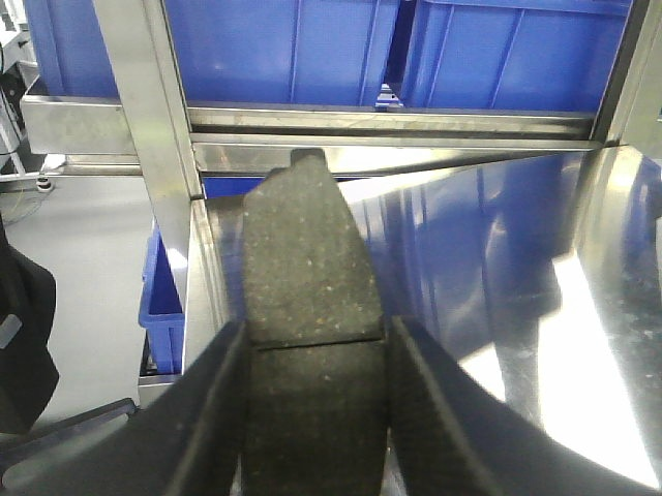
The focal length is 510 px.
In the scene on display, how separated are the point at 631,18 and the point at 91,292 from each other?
5.269ft

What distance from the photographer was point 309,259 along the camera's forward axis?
0.119 meters

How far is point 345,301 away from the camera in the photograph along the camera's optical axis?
4.55 inches

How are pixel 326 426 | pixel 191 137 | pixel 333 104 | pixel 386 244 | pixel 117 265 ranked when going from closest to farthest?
1. pixel 326 426
2. pixel 386 244
3. pixel 191 137
4. pixel 333 104
5. pixel 117 265

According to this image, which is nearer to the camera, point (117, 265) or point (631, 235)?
point (631, 235)

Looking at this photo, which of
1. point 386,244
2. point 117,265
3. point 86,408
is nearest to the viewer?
point 386,244

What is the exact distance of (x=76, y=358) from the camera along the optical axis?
57.84 inches

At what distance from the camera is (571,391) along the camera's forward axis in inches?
15.98

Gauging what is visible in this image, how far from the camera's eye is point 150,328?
2.867ft

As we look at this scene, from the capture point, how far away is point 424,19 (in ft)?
2.233

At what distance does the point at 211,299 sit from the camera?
0.506 meters

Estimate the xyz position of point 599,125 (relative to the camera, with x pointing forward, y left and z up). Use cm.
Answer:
(72.9, -39.2, 14.0)

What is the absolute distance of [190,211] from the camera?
2.137 ft

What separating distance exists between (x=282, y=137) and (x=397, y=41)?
23.2 cm

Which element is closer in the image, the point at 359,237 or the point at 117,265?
the point at 359,237

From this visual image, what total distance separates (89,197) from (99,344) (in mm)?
818

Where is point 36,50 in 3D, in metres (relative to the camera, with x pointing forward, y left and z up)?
(0.611, 0.336, 0.207)

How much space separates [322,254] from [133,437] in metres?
0.059

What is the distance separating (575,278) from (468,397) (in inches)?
19.02

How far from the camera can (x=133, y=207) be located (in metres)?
2.050

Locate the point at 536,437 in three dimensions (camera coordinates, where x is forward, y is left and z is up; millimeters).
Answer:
(73, -31, -30)

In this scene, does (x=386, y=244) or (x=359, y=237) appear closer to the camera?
(x=359, y=237)

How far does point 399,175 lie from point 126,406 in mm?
951
